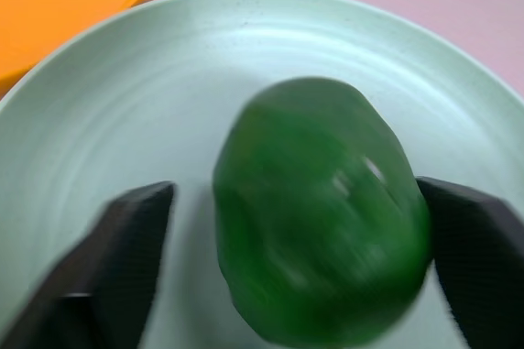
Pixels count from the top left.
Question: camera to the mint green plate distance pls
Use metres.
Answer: About 0.125 m.

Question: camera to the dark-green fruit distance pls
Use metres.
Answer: About 0.072 m.

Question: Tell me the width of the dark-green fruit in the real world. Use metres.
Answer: About 0.050 m.

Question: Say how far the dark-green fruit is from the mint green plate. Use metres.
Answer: About 0.093 m.

